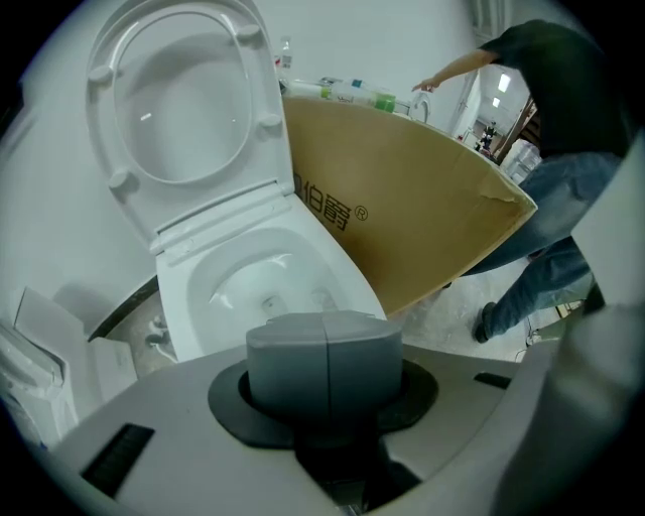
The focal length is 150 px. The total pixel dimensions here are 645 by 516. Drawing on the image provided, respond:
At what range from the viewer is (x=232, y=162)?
0.805 ft

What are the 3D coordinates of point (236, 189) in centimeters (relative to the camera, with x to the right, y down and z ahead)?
(-19.2, -15.6, 29.7)

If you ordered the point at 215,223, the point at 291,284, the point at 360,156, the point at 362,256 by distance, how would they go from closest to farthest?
1. the point at 360,156
2. the point at 215,223
3. the point at 362,256
4. the point at 291,284

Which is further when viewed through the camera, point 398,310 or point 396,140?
point 398,310

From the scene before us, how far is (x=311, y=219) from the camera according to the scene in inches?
13.58

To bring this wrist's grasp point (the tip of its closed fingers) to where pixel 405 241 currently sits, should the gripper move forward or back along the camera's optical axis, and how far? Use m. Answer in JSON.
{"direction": "forward", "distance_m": 0.163}

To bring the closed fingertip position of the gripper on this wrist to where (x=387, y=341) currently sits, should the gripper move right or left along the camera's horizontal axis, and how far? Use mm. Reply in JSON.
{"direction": "right", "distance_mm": 17}

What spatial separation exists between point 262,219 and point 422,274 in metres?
0.366

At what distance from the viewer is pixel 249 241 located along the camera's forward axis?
0.331m

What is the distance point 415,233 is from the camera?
249 mm

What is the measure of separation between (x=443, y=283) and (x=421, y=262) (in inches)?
2.67

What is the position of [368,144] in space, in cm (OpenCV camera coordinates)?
(7.9, -19.8, 21.9)

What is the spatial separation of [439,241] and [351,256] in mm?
234

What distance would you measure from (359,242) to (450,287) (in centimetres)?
84.0

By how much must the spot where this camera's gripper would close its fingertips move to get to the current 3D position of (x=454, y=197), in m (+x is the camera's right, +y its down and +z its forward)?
(0.181, -0.144, 0.060)

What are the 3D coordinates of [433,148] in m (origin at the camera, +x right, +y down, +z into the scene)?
(0.154, -0.154, 0.155)

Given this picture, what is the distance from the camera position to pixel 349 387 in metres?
0.049

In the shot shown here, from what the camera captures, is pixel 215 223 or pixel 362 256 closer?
pixel 215 223

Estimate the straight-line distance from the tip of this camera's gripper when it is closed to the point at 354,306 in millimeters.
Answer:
142

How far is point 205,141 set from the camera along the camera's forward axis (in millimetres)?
216

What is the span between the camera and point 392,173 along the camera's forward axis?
221 millimetres

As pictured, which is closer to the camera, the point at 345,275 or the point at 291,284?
the point at 345,275

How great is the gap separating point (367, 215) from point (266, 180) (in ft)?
0.816

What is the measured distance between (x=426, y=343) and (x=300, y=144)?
3.059ft

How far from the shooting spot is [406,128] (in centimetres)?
16.4

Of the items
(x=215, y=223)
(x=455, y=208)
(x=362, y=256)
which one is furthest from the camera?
(x=362, y=256)

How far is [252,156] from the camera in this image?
26.9 cm
